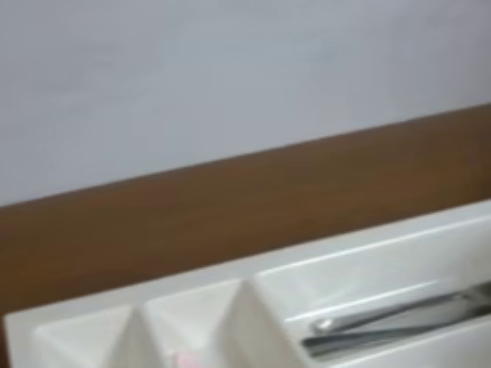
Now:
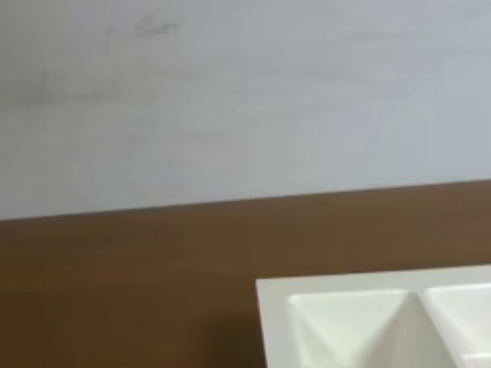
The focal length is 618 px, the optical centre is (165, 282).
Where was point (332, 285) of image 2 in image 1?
[70, 311]
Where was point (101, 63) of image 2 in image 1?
out of view
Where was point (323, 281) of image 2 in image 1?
[62, 308]
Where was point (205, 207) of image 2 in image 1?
out of view
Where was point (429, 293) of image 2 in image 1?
[148, 305]
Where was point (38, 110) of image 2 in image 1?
out of view
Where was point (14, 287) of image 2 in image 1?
out of view
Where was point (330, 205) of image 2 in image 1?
[76, 207]
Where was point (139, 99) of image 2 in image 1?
out of view
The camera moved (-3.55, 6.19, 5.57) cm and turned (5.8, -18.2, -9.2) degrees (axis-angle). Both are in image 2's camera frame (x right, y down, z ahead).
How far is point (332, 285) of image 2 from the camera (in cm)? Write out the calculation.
Match in image 1: (70, 311)
Lens distortion: small
Corrected for the turn = (70, 311) rotated by (-5.8, 18.2, 9.2) degrees = (259, 375)
Disparity in y = 375 - 285 = 90 px
Pixels from centre = 375 - 282 = 93 px
Depth = (focal length * move down - pixels from centre * move ahead) / disparity = (618 * 6.19 - 93 * 5.57) / 90 = (3825.42 - 518.01) / 90 = 3307.41 / 90 = 36.7 cm
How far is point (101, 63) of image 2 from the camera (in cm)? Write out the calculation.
Match in image 1: out of view, so can't triangulate
Depth by eye ~ 56.1 cm
